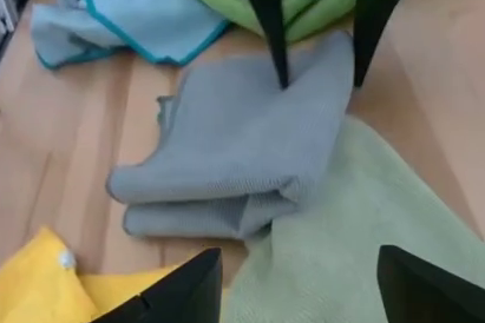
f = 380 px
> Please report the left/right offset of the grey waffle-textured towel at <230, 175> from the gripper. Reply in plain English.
The sideways correction needed to align the end effector with the grey waffle-textured towel at <230, 175> is 1 in left.
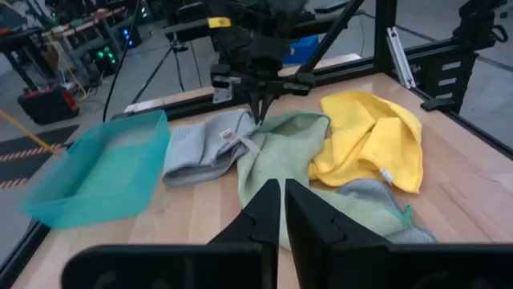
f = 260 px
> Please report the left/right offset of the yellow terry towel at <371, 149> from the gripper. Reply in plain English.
The sideways correction needed to align the end effector with the yellow terry towel at <371, 149> is 6 in right.
